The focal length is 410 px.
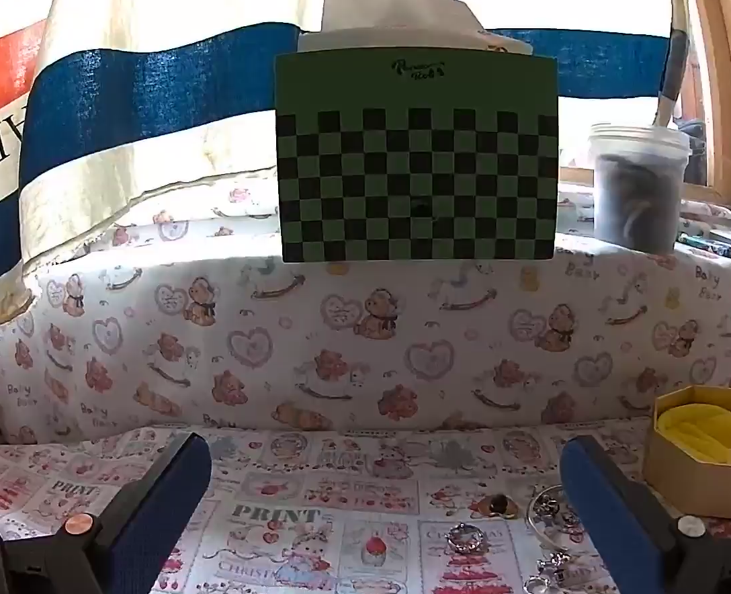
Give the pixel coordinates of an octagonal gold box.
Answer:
(715, 459)

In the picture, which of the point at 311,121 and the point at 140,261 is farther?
the point at 140,261

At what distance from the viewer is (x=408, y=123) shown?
0.223m

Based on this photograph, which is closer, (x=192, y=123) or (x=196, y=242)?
(x=192, y=123)

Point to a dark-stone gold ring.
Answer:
[496,504]

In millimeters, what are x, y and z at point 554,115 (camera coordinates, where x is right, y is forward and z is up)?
(114, 216, 112)

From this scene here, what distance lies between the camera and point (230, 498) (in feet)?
0.748

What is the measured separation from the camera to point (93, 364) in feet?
0.996

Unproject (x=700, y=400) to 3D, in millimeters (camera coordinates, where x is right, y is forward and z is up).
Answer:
(276, 250, -82)

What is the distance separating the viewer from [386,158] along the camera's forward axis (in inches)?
9.09

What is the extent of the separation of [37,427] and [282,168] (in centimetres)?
38.3

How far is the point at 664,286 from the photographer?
0.855 ft

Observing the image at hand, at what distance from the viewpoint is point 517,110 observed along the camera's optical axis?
0.710 feet

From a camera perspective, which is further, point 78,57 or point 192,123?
point 192,123

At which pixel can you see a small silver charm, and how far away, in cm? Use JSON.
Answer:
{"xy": [550, 577], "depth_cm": 16.1}

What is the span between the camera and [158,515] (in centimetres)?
7.4

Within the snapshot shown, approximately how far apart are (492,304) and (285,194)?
156 millimetres

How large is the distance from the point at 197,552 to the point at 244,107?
0.893 ft

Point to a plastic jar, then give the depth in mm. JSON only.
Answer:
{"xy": [639, 191], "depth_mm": 266}

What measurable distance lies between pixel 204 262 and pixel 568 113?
32.7 cm

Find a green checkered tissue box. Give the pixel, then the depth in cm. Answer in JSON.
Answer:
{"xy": [416, 157], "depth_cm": 23.0}

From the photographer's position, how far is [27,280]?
213mm

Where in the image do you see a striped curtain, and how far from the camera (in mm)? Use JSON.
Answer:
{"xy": [184, 36], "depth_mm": 224}
